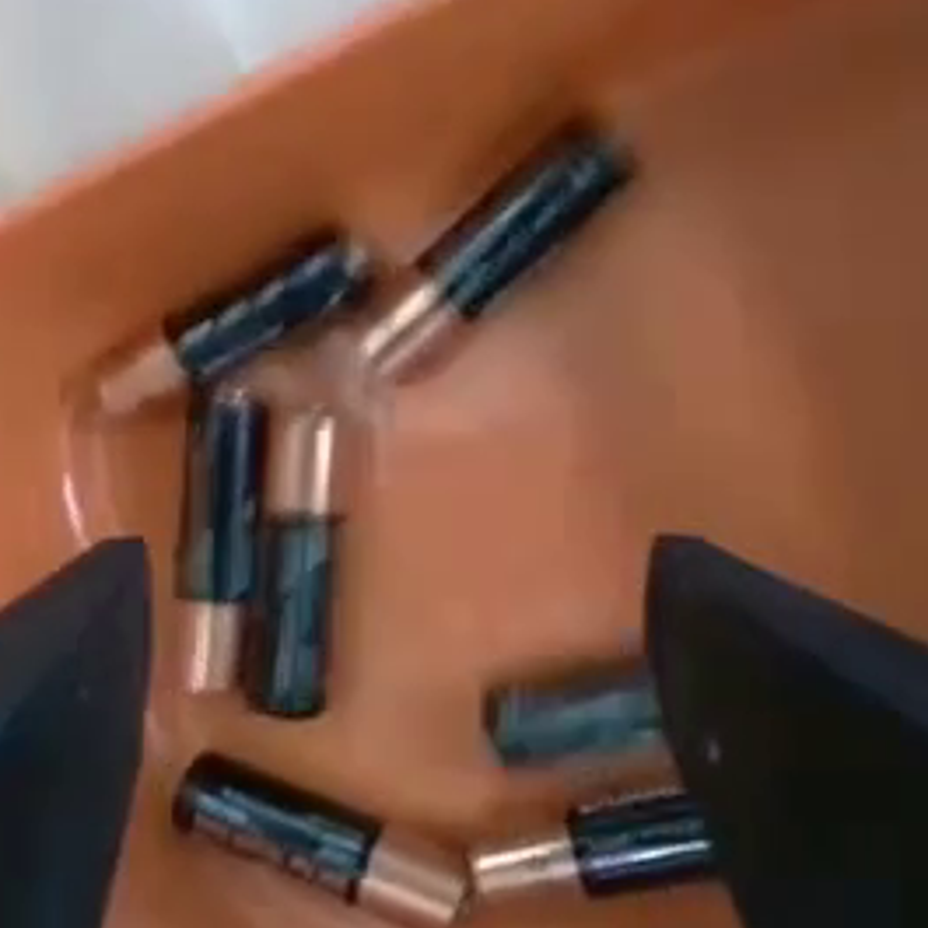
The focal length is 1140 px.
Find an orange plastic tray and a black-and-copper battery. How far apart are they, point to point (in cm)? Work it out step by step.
Orange plastic tray: pixel (817, 369), depth ≈ 16.7 cm
Black-and-copper battery: pixel (372, 863), depth ≈ 17.8 cm
Offset across the image ≈ 10.1 cm
Depth offset = 17.8 − 16.7 = 1.1 cm
Distance = √(offset across the image² + depth offset²) = √(10.1² + 1.1²) = 10.2 cm
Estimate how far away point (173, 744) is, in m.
0.20
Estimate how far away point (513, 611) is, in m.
0.18
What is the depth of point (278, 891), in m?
0.20
